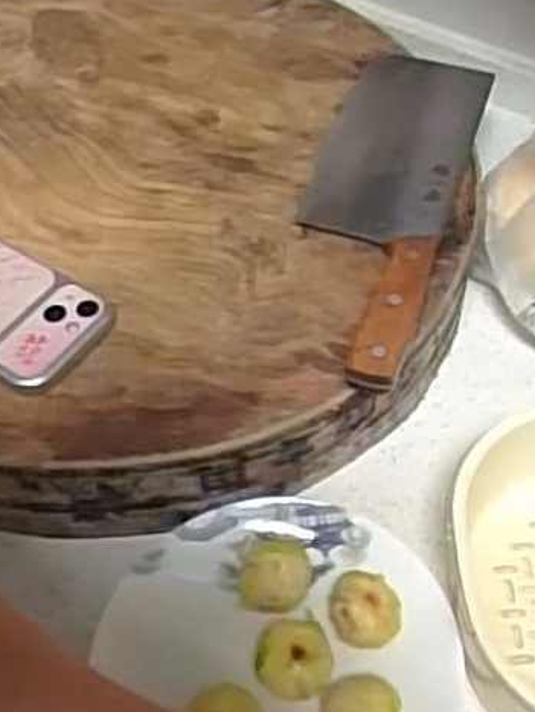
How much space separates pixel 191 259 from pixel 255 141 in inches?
4.55

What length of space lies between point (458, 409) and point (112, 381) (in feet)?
0.741

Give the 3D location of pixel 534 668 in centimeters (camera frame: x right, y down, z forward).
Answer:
(14.2, 16.6, 53.2)

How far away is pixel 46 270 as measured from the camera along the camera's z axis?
2.015 ft

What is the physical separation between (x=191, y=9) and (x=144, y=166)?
0.578ft

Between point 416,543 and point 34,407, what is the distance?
0.761 ft

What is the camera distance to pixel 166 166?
68.5 centimetres

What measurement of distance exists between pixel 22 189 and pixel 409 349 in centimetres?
28.2

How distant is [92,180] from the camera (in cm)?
67.9

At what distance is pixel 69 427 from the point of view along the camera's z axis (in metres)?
0.558

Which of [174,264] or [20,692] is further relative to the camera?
[174,264]

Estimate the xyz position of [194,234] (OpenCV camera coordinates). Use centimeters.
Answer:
(-4.6, -7.8, 64.6)

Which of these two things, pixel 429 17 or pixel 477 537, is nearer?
pixel 477 537

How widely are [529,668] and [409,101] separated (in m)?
0.391

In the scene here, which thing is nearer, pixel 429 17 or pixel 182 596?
pixel 182 596

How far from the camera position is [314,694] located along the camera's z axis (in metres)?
0.525

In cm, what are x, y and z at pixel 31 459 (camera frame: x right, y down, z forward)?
(-12.3, 5.4, 54.7)

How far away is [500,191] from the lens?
0.650m

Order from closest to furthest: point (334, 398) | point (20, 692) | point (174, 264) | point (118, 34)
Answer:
point (20, 692) → point (334, 398) → point (174, 264) → point (118, 34)

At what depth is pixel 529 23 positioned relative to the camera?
0.787 metres

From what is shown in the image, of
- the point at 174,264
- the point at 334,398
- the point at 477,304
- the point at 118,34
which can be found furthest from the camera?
the point at 118,34

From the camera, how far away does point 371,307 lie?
58.2 centimetres

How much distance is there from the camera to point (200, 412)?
56.0 centimetres
